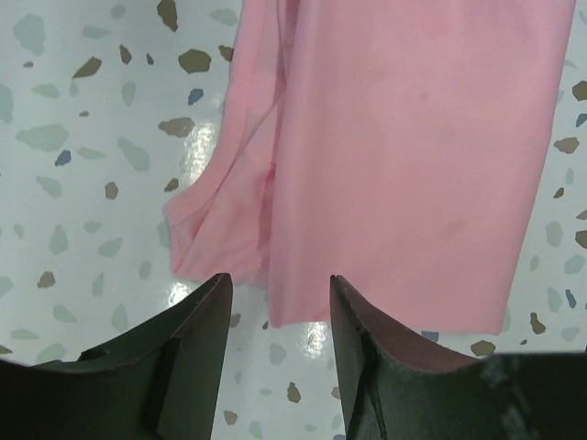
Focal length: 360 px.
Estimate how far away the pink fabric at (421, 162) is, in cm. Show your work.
Real size: about 20.8 cm
Endpoints: (213, 155), (542, 167)
Size in pixels = sqrt((542 - 213)^2 + (167 - 155)^2) = 329 px
Depth = focal length * real size / size in pixels = 360 * 20.8 / 329 = 22.8 cm
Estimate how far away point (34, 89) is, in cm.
20.1
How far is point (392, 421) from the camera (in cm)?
6.0
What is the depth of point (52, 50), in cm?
20.1
